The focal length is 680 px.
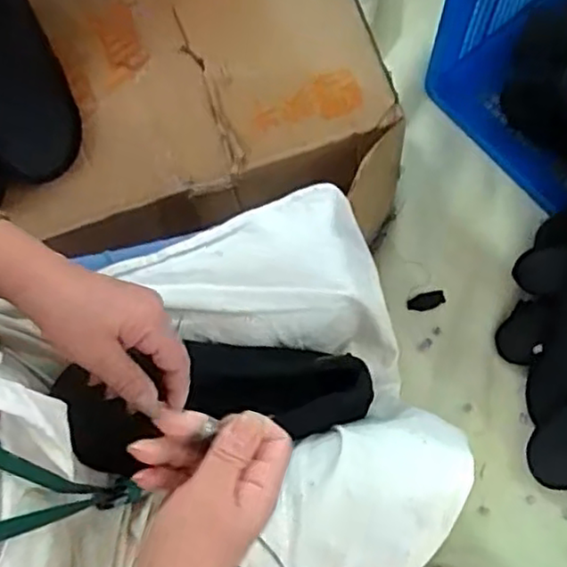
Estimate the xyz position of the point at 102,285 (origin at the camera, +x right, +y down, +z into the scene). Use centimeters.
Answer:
(-11.9, 0.2, 46.0)

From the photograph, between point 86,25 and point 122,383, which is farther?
point 86,25

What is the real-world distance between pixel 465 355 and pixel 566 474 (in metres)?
0.211

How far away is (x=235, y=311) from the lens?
20.93 inches

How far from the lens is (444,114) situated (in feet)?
3.478

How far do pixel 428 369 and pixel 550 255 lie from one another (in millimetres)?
230

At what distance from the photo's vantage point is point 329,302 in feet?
1.779

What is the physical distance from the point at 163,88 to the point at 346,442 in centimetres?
45.6

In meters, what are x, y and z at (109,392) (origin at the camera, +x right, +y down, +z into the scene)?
(-0.124, 0.078, 0.488)

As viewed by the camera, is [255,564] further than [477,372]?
No

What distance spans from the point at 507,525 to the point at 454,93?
25.19 inches

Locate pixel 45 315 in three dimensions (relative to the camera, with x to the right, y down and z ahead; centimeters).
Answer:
(-15.3, 2.1, 44.6)

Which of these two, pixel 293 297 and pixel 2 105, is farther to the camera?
pixel 2 105

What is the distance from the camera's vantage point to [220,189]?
30.07 inches

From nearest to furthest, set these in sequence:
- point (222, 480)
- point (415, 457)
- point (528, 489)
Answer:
1. point (222, 480)
2. point (415, 457)
3. point (528, 489)

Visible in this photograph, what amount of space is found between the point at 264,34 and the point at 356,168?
17.5 cm

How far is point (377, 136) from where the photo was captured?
0.748 meters

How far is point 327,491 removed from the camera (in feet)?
1.627

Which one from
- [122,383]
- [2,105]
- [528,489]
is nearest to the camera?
[122,383]

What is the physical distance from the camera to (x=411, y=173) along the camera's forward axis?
1038 millimetres

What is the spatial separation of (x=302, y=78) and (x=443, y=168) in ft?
1.214

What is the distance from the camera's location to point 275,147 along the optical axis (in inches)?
29.57

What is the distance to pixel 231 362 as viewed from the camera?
53.8 cm
